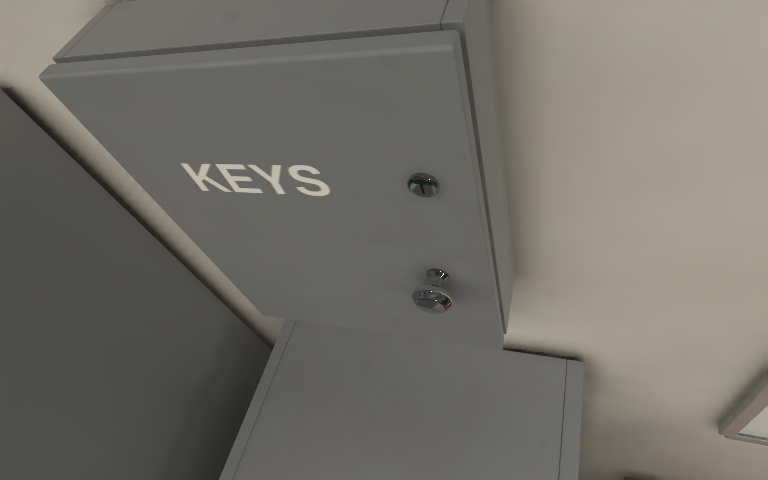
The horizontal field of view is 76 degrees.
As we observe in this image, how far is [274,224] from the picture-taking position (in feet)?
1.39

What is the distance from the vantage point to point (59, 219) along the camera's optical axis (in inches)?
22.51

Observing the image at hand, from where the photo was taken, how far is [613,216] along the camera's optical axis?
43.3 cm

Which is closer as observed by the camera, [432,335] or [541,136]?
[541,136]

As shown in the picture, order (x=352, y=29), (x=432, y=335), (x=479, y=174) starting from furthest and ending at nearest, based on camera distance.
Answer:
1. (x=432, y=335)
2. (x=479, y=174)
3. (x=352, y=29)

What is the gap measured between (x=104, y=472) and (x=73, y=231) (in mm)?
326

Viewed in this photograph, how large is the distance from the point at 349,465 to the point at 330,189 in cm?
45.5

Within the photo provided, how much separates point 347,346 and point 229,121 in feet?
1.67

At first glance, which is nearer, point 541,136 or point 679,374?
point 541,136

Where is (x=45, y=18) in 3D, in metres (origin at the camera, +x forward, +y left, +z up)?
(0.421, 0.290, 0.190)

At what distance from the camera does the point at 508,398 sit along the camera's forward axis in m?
0.66

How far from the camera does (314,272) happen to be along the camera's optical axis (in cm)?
47.8

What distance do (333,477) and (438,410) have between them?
0.545 ft

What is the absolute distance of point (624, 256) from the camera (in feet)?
1.56

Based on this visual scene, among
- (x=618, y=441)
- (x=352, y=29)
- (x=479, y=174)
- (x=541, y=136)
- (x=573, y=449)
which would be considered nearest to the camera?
(x=352, y=29)

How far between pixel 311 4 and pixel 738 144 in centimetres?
30.4

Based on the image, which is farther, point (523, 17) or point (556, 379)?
point (556, 379)

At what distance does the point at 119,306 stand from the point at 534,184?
0.55m

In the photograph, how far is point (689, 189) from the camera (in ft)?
1.26

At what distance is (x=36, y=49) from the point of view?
456 millimetres

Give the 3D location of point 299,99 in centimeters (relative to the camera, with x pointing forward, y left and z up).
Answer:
(29.2, 5.0, 8.4)

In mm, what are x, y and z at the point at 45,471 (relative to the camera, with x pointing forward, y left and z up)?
(577, 398, -272)

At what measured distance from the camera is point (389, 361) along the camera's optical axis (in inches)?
28.93
